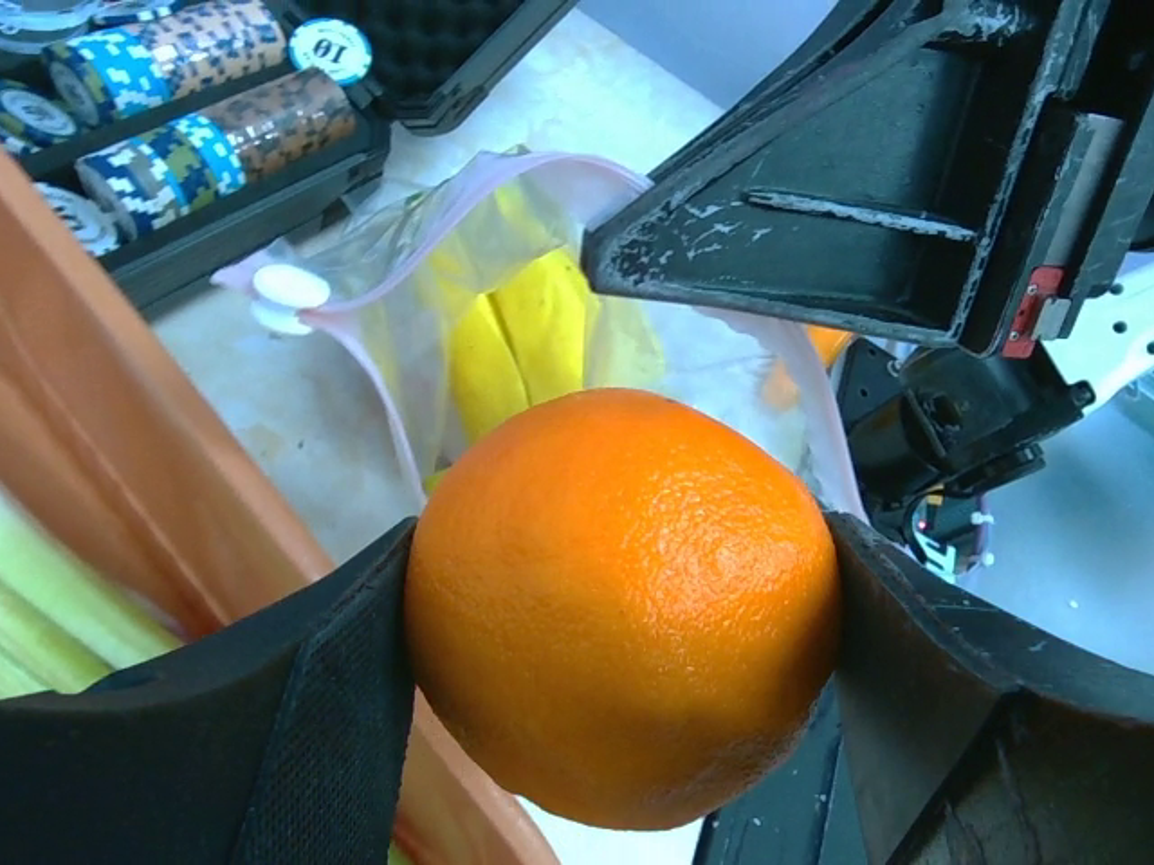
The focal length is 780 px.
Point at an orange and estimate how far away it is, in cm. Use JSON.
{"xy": [622, 595], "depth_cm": 10.6}
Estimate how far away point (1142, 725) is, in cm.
5.5
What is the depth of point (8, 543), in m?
0.252
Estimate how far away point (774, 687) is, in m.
0.112
